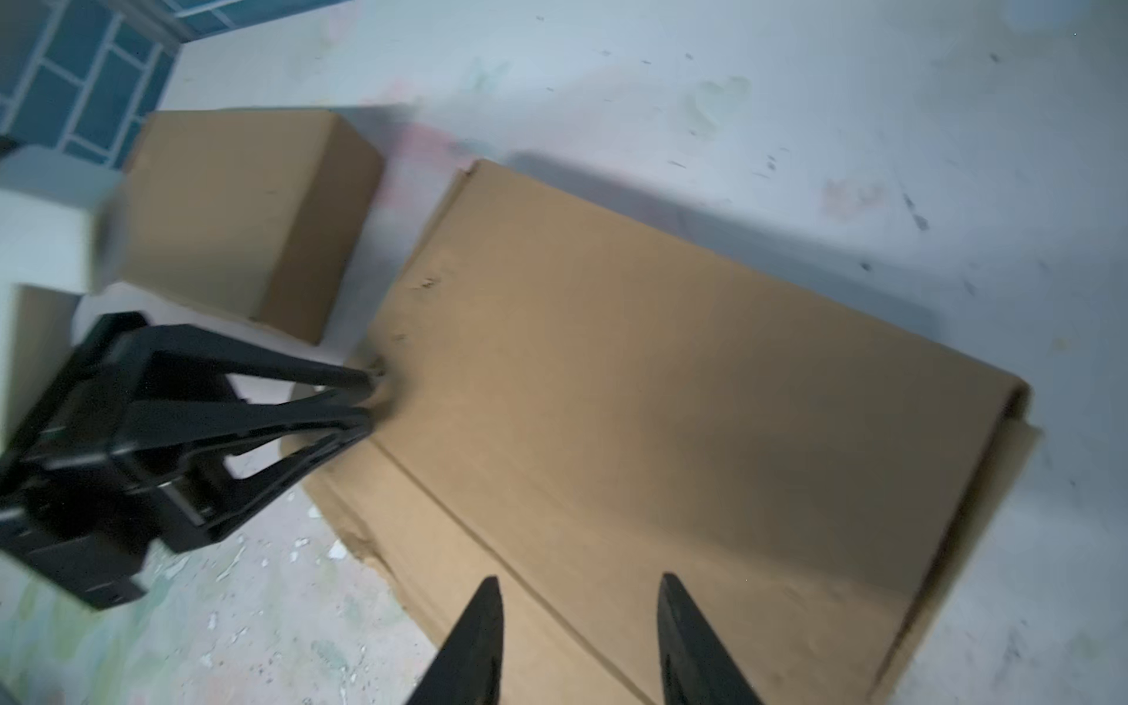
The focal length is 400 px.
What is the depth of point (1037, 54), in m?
0.20
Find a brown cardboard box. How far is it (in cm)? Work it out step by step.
Location: (248, 187)
Endpoints: (213, 312), (271, 110)
Size in the image = sqrt((271 - 213)**2 + (312 - 110)**2) = 210 px
Physical size ~ 16.4 cm
Depth = focal length * physical size / size in the image = 400 * 16.4 / 210 = 31.2 cm
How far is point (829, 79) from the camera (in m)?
0.23
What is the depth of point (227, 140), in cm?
34.5
